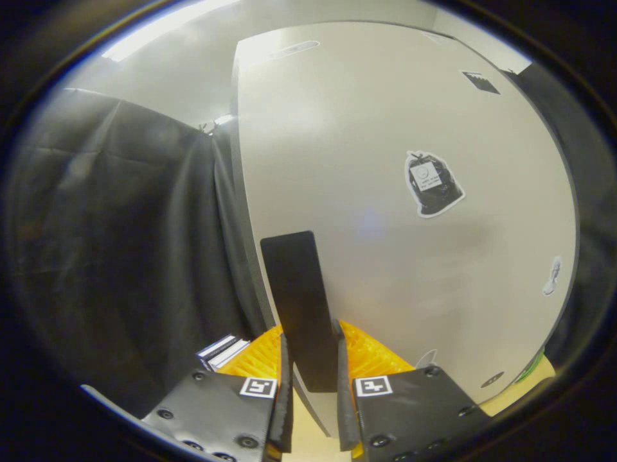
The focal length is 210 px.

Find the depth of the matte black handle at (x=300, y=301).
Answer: Close to 113 mm.
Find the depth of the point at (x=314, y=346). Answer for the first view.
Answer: It's 112 mm away.
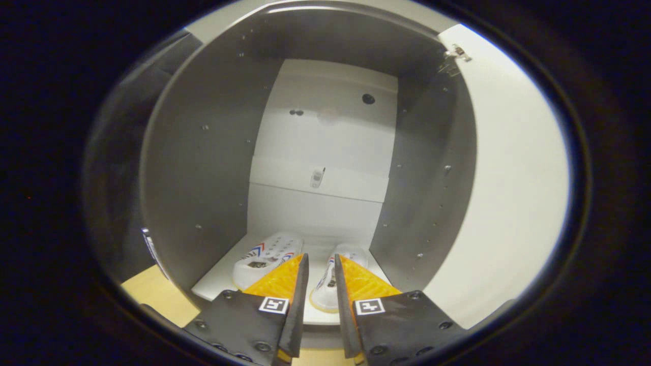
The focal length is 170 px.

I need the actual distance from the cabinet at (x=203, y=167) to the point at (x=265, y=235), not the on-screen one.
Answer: It comes to 280 mm.
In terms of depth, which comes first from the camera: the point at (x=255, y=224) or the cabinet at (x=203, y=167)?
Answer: The cabinet at (x=203, y=167) is nearer the lens.
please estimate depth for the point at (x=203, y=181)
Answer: I'd estimate 192 mm.
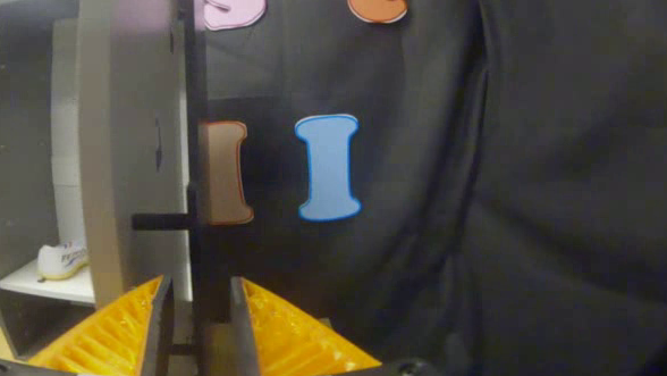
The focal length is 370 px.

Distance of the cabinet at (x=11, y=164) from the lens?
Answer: Looks like 470 mm.
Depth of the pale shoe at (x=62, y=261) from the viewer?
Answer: The camera is 485 mm from the pale shoe at (x=62, y=261).
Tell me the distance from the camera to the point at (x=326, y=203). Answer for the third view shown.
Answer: It's about 872 mm away.
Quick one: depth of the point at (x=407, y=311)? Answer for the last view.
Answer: Roughly 928 mm.
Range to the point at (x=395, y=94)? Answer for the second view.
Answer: Looks like 373 mm.
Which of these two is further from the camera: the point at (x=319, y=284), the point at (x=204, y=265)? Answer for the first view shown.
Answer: The point at (x=204, y=265) is the farther one.
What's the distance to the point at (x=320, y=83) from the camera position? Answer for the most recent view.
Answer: The depth is 799 mm.
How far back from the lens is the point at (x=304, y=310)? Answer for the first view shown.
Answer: Roughly 113 mm from the viewpoint.
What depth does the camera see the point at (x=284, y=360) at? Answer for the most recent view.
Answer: 96 mm, roughly.
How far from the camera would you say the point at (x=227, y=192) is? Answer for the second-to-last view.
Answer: The camera is 273 mm from the point at (x=227, y=192).
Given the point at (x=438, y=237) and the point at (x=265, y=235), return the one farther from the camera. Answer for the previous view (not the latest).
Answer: The point at (x=265, y=235), it's more distant.
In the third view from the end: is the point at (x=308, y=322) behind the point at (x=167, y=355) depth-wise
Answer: no
